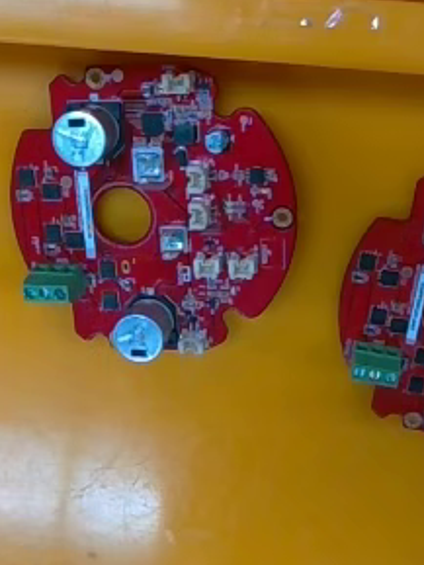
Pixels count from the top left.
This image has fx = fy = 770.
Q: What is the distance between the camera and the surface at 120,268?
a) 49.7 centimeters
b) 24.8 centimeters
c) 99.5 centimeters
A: b)
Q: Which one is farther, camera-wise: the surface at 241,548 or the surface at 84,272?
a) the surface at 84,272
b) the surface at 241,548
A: b)
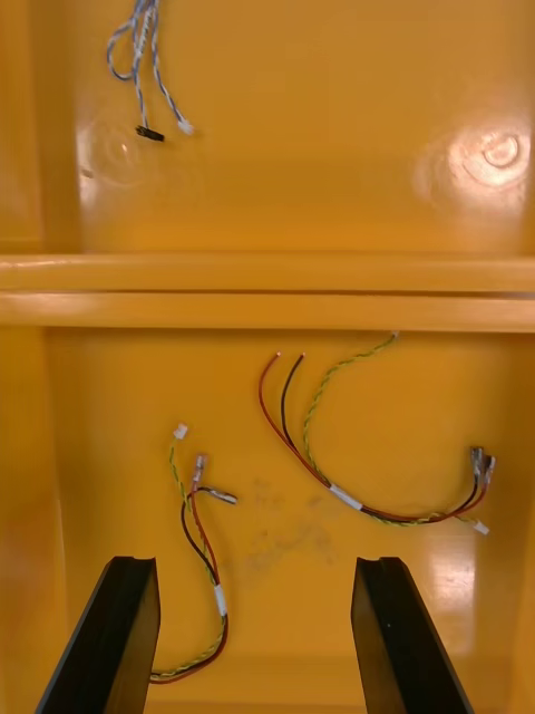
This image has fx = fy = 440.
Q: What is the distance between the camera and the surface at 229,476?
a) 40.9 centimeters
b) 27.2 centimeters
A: b)
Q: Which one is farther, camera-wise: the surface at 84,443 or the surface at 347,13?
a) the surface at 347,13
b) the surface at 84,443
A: b)
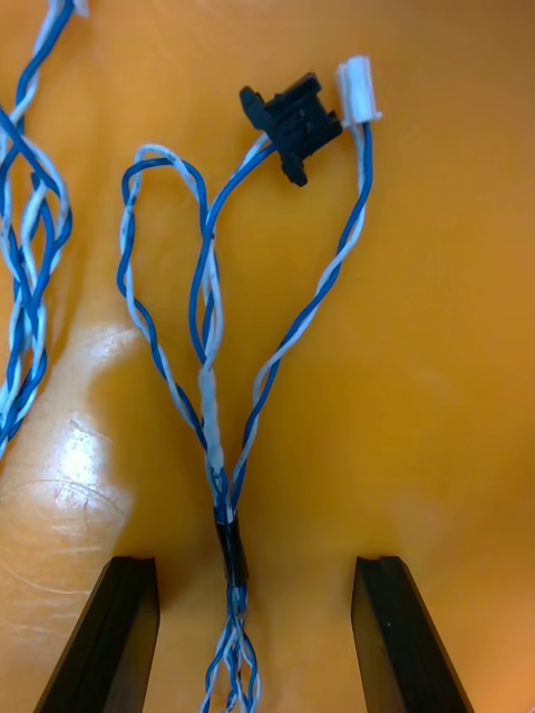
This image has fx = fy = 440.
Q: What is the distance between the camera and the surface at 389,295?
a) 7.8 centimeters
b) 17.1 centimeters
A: a)
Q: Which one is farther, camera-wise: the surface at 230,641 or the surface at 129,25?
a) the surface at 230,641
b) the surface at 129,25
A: a)
